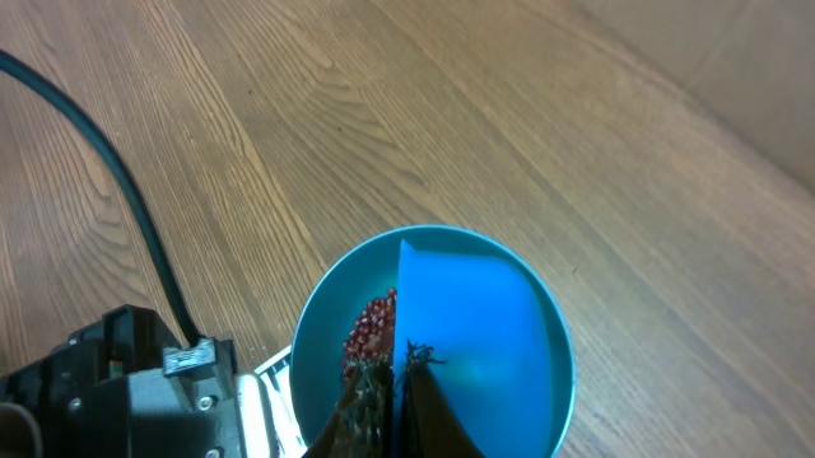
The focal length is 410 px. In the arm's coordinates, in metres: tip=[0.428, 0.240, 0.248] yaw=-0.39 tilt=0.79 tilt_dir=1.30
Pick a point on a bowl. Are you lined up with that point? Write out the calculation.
Bowl: at (361, 277)
Spot straight below the gripper: (442, 381)
Error right in the picture ≈ -0.054 m
Error up in the picture ≈ 0.069 m
Picture right, in the arm's axes = (cos(yaw), sin(yaw)) = (cos(-0.39), sin(-0.39)) = (0.925, -0.380)
Picture up, in the arm's axes = (-sin(yaw), cos(yaw)) = (0.380, 0.925)
Move = error right × picture right + error up × picture up = -0.054 × (0.925, -0.380) + 0.069 × (0.380, 0.925) = (-0.024, 0.084) m
Target = tip + move = (0.428, 0.240) + (-0.024, 0.084) = (0.404, 0.324) m
Distance to move = √((-0.024)² + 0.084²) = 0.087 m
Lined up (within 0.02 m)? 0.087 ≥ 0.02, so no
